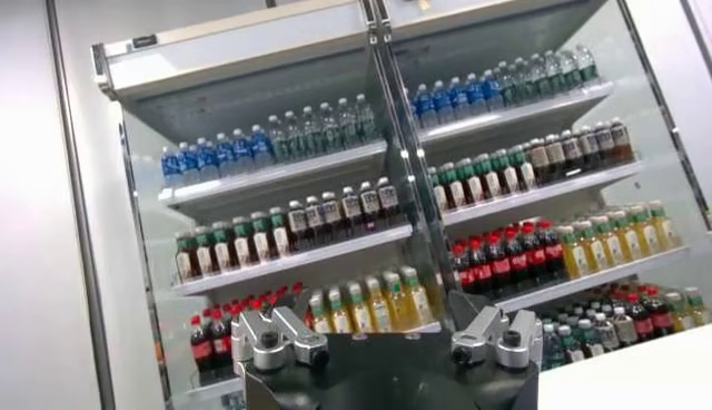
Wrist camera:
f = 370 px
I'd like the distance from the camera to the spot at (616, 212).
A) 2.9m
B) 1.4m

B) 1.4m

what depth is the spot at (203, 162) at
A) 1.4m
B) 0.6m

A) 1.4m

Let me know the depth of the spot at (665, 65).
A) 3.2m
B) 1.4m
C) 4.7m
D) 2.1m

D) 2.1m

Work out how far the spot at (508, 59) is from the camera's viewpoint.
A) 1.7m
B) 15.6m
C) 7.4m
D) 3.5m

A) 1.7m

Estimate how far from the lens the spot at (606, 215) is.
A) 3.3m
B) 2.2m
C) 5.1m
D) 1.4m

D) 1.4m

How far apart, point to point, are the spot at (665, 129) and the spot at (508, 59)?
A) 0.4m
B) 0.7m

B) 0.7m

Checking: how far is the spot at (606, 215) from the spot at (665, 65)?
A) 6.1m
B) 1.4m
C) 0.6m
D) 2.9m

B) 1.4m

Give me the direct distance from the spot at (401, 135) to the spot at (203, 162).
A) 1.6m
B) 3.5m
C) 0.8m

C) 0.8m

